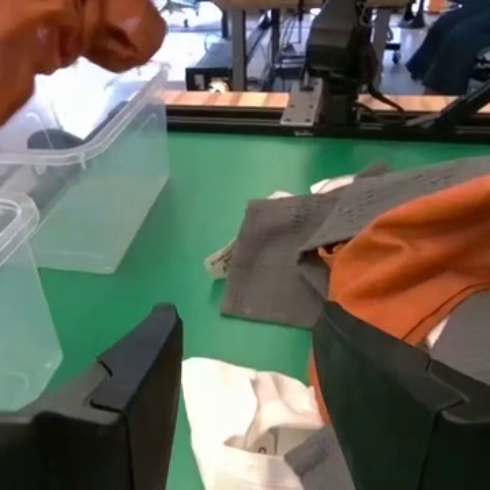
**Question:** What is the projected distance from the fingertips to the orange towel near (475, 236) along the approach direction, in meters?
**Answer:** 0.130 m

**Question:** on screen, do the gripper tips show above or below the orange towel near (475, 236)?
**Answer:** Below

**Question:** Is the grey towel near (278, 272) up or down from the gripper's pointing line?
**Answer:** Down

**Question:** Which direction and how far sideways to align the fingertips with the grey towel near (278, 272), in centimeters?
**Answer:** Right: 5.7 cm

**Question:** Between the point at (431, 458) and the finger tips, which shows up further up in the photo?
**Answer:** The finger tips

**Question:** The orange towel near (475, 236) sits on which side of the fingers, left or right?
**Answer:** Right

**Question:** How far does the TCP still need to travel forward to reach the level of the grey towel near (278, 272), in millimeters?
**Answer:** 284 mm

